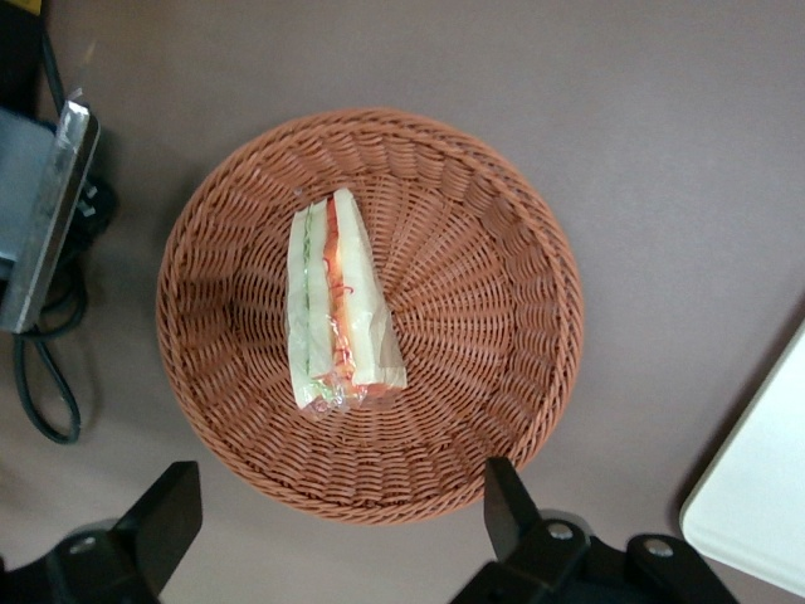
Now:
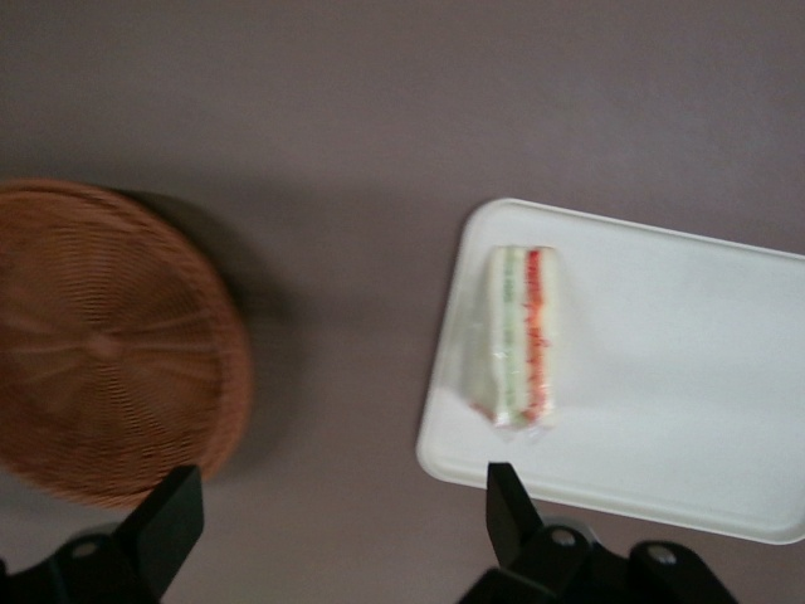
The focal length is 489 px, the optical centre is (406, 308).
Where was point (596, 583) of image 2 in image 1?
on the gripper
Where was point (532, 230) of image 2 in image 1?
out of view
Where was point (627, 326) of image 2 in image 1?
out of view
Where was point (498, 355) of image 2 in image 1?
out of view
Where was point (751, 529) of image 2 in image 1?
out of view
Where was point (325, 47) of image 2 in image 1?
[747, 54]
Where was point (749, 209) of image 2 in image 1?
out of view
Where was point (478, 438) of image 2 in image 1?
[749, 514]
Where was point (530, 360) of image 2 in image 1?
out of view
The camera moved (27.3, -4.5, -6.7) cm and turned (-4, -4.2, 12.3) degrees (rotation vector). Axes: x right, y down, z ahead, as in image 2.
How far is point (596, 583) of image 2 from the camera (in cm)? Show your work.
Match in image 1: it moves with the camera, so can't triangulate
Depth ≈ 9.8 cm
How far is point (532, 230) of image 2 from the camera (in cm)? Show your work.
Match in image 1: out of view, so can't triangulate
Depth ≈ 39.4 cm
